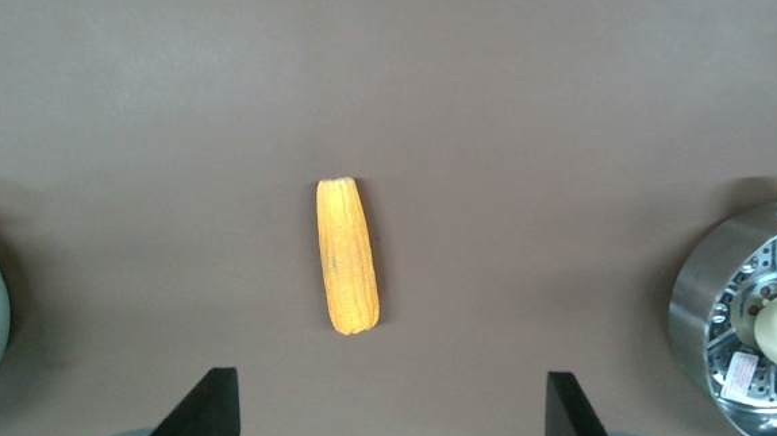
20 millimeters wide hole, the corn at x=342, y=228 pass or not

Nope.

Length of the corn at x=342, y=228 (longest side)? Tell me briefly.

In the real world, the longest dimension of the corn at x=342, y=228 is about 151 millimeters.

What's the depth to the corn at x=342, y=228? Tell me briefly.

The corn at x=342, y=228 has a depth from the camera of 496 millimeters.

